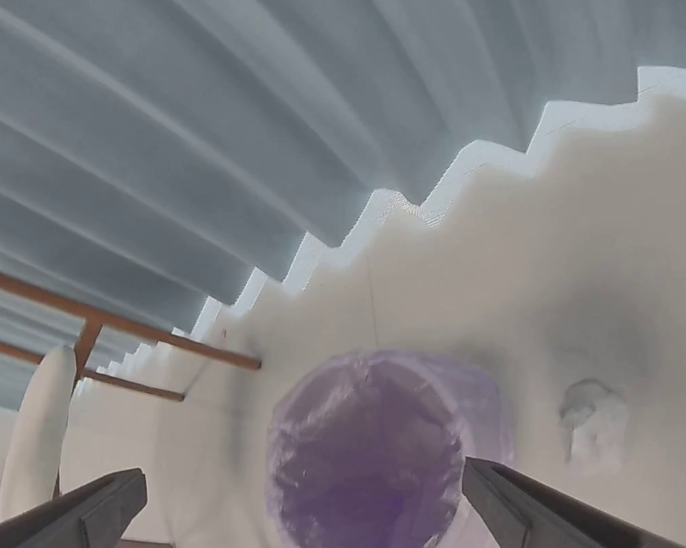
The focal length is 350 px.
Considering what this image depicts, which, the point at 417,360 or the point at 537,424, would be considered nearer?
the point at 417,360

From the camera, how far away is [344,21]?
1.420ft

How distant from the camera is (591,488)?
33.6 cm

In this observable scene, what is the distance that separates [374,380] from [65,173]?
0.708 meters

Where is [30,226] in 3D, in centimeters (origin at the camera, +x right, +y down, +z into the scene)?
(-73.6, -12.9, 64.1)

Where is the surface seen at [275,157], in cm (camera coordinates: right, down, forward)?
(-11.5, -20.3, 58.9)

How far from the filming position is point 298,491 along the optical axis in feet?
1.079

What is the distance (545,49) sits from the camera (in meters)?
0.491

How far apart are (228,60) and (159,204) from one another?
0.944 ft

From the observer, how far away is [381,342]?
628 millimetres

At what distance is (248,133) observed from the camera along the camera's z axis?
0.544 meters

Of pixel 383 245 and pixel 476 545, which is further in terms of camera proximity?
pixel 383 245

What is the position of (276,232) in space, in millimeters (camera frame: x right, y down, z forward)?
(-150, -95, 787)

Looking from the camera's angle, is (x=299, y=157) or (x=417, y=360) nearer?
(x=417, y=360)

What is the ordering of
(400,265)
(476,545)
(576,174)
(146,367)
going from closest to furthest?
(476,545) < (576,174) < (400,265) < (146,367)

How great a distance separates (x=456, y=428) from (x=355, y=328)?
43.2 centimetres

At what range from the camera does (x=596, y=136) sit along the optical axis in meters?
0.542

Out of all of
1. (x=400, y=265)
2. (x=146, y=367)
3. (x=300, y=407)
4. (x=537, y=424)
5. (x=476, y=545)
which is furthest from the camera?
(x=146, y=367)

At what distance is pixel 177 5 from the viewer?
40.5 centimetres

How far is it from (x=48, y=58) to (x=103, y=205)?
32.0 centimetres

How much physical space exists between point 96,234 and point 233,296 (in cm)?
39.0

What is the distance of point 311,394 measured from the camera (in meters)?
0.349

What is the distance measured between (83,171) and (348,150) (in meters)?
0.540
